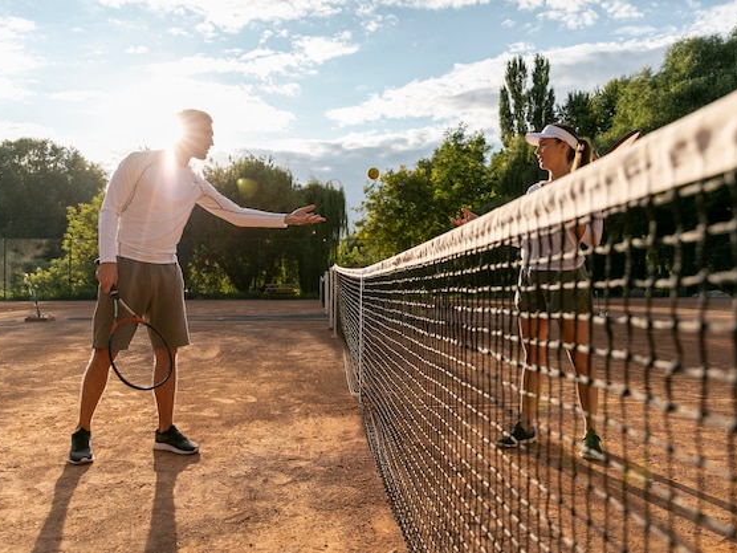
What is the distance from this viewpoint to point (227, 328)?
12.7m

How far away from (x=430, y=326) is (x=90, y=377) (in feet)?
7.07

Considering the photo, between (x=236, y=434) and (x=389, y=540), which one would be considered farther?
(x=236, y=434)

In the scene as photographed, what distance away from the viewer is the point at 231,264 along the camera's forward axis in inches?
1090

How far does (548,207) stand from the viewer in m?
1.58

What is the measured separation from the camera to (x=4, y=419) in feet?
16.5

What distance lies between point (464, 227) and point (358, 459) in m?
2.11

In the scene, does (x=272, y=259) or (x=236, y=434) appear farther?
(x=272, y=259)

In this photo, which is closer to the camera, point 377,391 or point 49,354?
point 377,391

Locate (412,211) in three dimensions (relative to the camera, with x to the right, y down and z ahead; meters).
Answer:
(1.24, -1.81, 18.58)

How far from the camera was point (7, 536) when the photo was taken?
285 cm

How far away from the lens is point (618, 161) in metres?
1.18

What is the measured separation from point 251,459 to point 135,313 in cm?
110

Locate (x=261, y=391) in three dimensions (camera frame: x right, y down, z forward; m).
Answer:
(-0.97, 1.05, 6.10)

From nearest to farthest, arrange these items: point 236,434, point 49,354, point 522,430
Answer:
1. point 522,430
2. point 236,434
3. point 49,354

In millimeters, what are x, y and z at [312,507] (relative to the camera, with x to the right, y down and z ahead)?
(-267, 1095, 3179)

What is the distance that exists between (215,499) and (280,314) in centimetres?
1310

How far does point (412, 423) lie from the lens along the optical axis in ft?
14.9

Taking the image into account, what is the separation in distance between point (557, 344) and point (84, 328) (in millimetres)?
12928

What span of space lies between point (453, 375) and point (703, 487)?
5.09 ft

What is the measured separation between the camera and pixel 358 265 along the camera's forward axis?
1755 cm

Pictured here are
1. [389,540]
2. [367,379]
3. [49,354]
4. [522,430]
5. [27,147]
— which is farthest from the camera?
[27,147]

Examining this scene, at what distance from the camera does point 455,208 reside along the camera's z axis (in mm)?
18976
